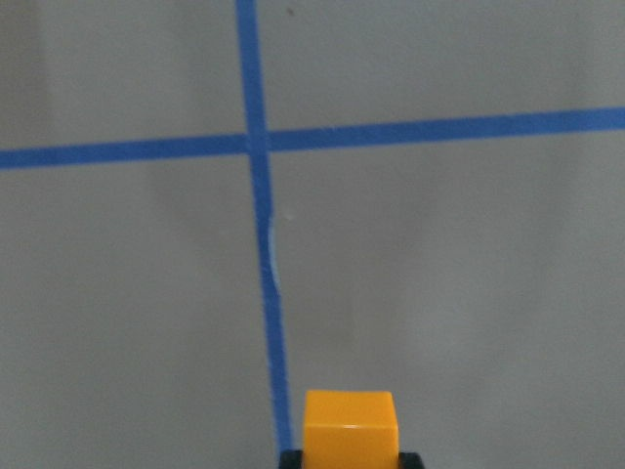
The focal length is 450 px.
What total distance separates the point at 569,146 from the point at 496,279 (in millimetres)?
71

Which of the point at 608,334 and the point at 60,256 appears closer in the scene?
the point at 608,334

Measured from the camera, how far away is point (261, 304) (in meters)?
0.237

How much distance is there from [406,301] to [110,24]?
0.660 feet

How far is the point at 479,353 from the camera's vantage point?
23.0 centimetres

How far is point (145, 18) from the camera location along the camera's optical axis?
21.9 centimetres

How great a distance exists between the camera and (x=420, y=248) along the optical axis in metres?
0.224

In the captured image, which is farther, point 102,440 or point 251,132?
point 102,440

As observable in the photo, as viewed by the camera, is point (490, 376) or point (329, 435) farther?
point (490, 376)

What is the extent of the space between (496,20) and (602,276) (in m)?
0.131

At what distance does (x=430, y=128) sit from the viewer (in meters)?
0.215

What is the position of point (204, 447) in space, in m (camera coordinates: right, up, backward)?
(-0.061, -0.121, -0.254)

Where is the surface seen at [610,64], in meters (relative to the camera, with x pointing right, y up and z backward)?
(0.134, 0.076, -0.202)

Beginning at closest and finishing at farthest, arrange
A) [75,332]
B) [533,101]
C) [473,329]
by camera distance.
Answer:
[533,101], [473,329], [75,332]

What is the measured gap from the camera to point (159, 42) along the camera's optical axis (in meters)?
0.221

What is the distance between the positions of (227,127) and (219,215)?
4.4 centimetres

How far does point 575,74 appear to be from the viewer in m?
0.204

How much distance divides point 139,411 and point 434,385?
0.163m

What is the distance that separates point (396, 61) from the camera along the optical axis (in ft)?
0.692

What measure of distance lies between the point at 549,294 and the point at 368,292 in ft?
0.289

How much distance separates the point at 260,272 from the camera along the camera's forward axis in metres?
0.236

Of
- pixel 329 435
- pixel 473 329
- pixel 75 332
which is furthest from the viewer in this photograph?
pixel 75 332

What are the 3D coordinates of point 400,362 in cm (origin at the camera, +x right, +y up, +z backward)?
(4.5, -6.7, -23.4)
